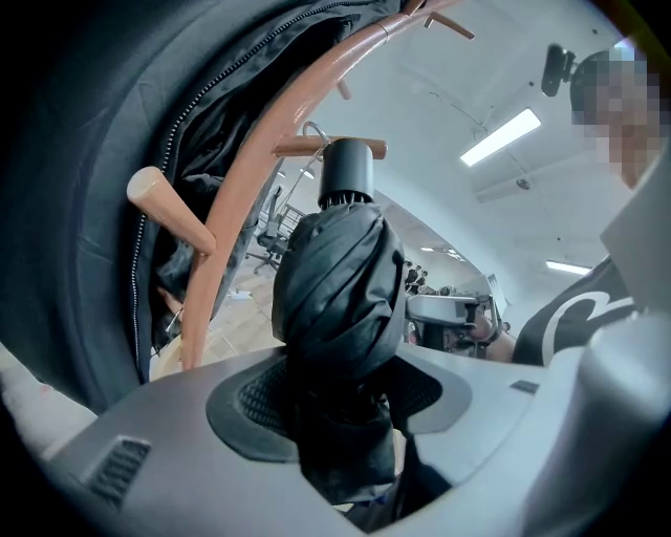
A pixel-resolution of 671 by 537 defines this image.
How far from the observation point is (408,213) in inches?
121.93

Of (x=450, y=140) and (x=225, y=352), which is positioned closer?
(x=225, y=352)

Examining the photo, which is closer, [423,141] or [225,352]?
[225,352]

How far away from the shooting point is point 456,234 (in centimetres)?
289.8

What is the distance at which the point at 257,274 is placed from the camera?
200.3 centimetres

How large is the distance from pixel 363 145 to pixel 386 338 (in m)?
0.140

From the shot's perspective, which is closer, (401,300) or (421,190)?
(401,300)

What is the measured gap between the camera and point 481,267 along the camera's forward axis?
9.668ft

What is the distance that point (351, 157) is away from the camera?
10.5 cm

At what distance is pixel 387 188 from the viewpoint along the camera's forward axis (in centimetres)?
292.7

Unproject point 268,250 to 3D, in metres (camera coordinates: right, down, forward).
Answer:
(-0.966, -0.241, 2.091)

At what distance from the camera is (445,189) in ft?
8.597

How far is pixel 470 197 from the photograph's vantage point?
99.43 inches

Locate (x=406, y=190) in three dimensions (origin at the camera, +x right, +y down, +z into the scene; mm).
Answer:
(1360, -1548, 2850)

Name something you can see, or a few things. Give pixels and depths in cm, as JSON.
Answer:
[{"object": "umbrella", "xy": [342, 288], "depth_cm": 8.3}]

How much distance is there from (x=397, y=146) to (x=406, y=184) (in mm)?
758

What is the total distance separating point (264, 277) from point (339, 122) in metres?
3.330

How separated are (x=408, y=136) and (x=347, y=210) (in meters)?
3.534
